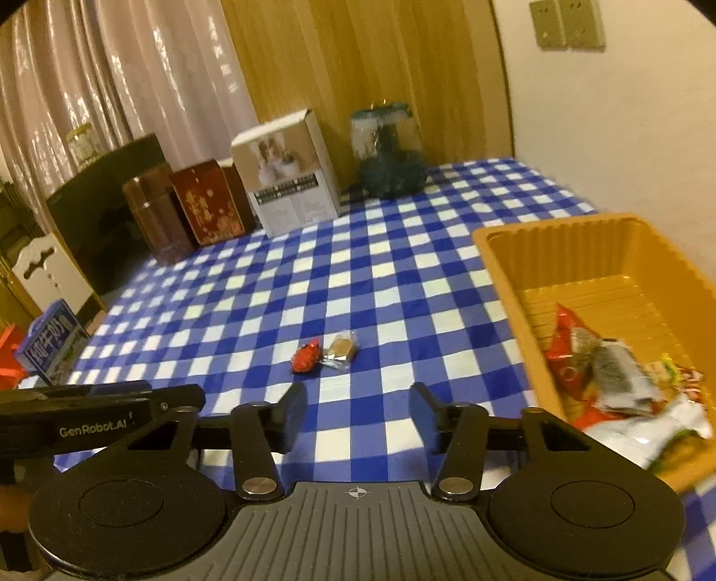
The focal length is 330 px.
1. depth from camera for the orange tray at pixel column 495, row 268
I'd say 24.9 cm.
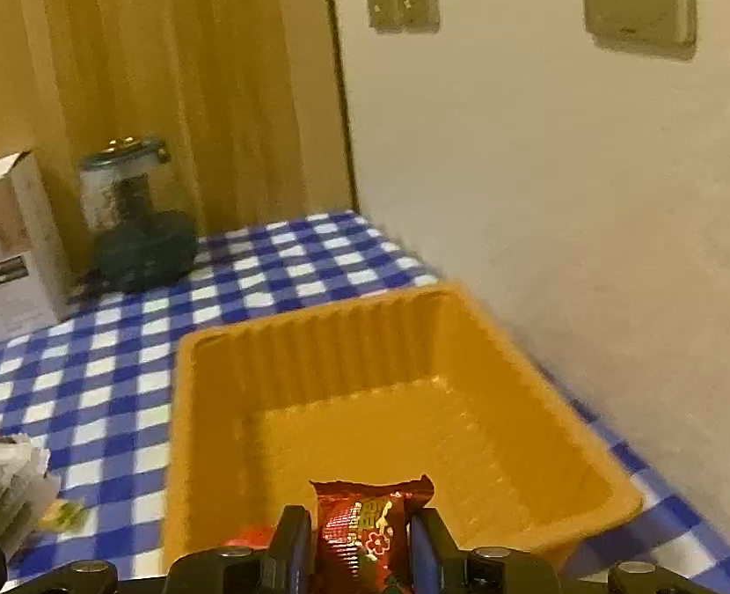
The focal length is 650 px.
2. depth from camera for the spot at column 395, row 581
I'd say 12.4 cm.
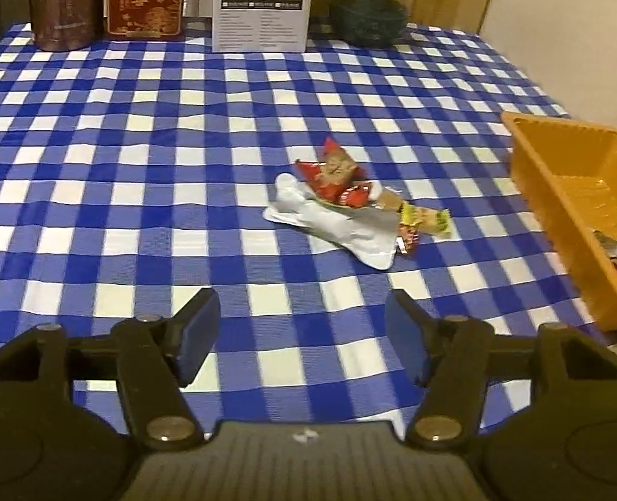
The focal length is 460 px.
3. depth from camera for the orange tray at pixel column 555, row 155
I'd say 46.8 cm.
